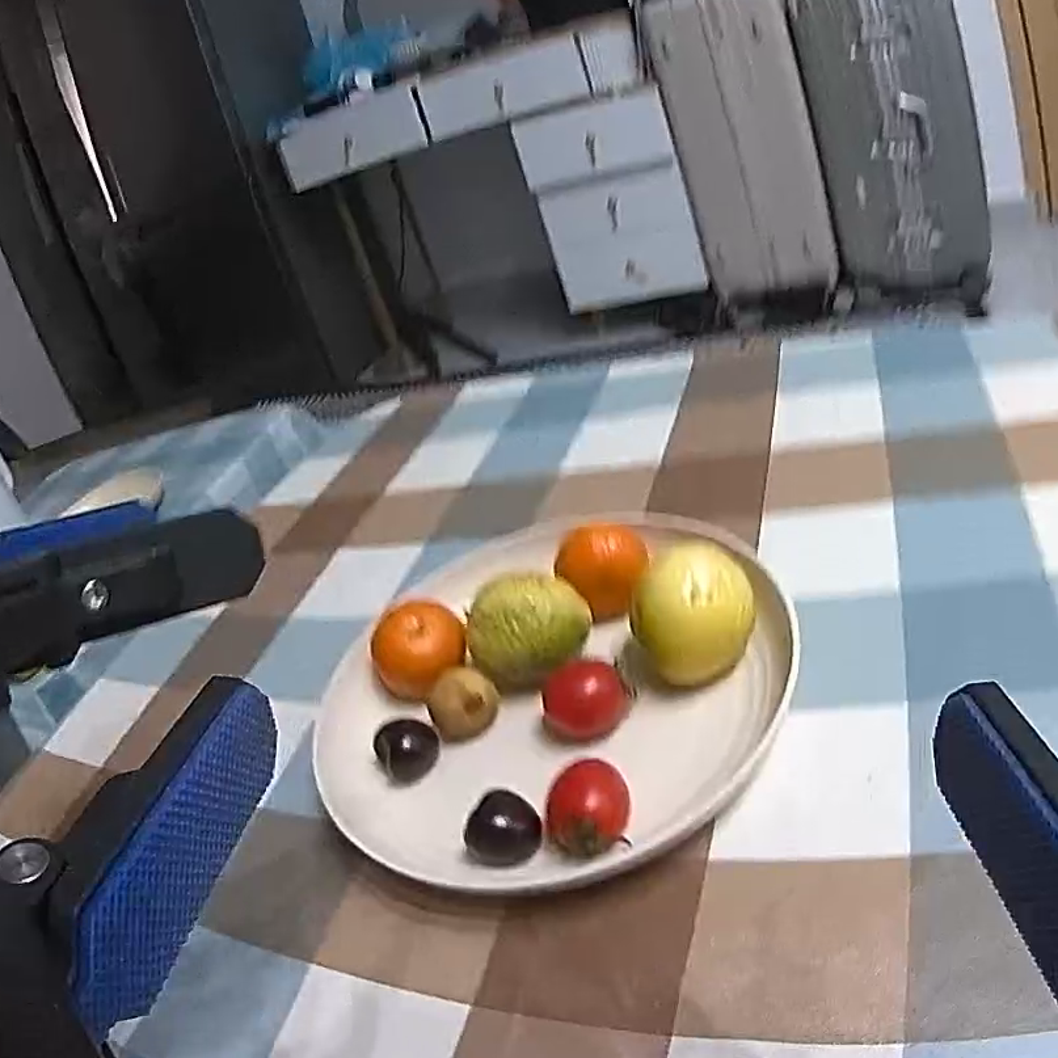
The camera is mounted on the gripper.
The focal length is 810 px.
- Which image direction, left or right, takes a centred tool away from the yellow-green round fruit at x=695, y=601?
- Left
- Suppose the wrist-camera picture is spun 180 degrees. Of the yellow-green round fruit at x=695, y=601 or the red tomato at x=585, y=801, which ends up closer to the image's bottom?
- The yellow-green round fruit
